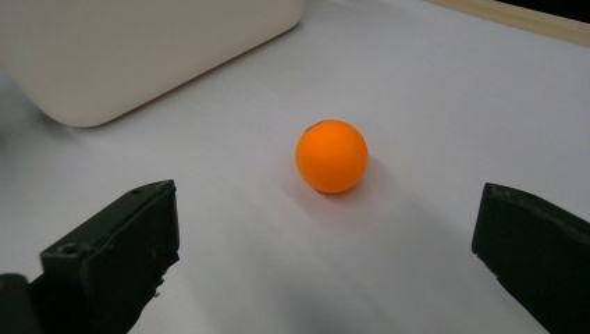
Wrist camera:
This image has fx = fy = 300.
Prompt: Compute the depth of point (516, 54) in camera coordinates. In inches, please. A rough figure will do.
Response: 10 in, roughly.

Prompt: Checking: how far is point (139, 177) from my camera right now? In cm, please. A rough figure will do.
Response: Roughly 20 cm from the viewpoint.

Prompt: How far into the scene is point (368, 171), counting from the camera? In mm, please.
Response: 186 mm from the camera.

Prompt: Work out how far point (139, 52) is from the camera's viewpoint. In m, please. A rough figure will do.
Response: It's 0.21 m away.

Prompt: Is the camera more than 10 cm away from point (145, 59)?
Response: yes

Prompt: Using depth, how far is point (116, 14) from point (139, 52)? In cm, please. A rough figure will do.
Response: Straight line: 3 cm.

